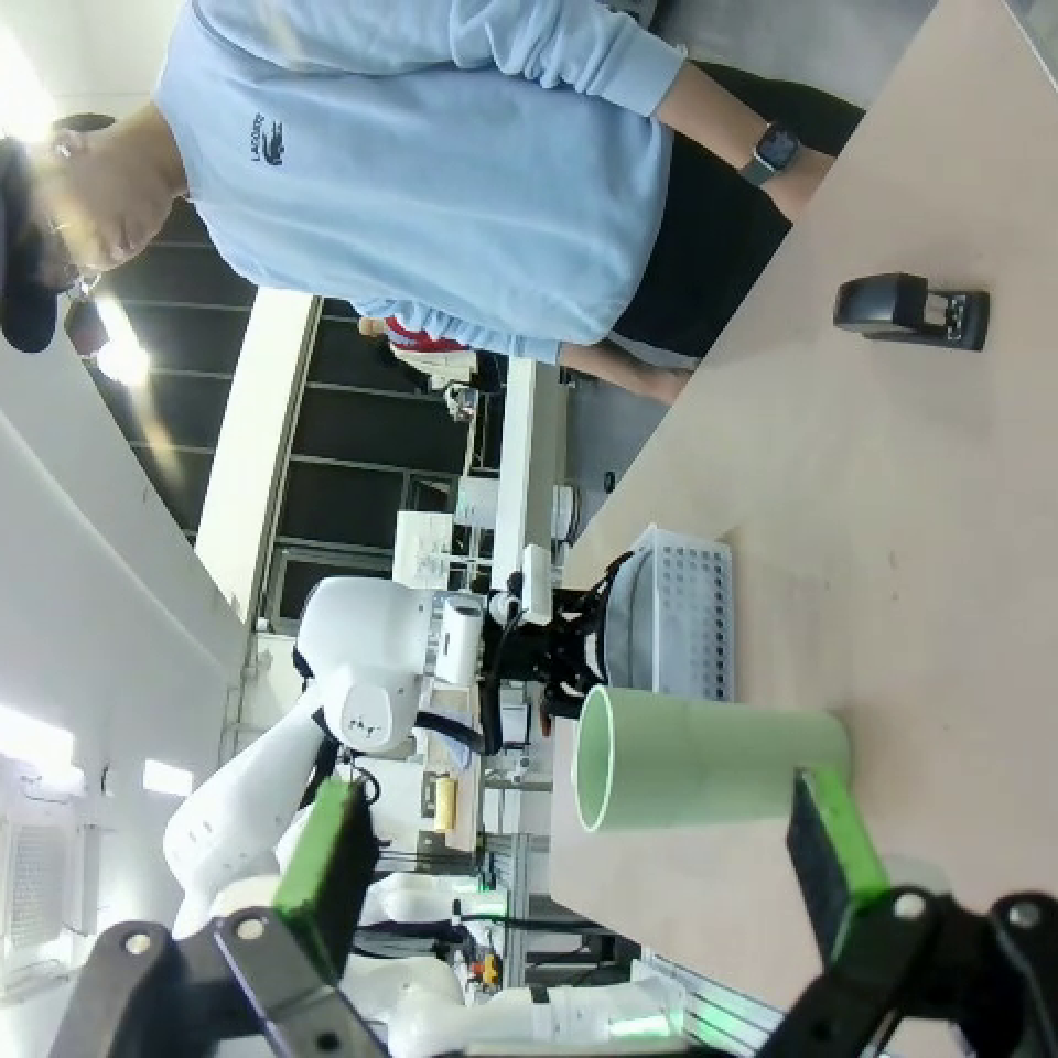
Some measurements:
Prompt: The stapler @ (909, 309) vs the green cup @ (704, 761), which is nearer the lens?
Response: Pretty sure it's the stapler.

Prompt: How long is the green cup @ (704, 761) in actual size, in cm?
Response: I'd put the green cup @ (704, 761) at 17.6cm.

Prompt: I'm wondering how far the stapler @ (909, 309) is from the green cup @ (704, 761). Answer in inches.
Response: The distance is about 10.5in.

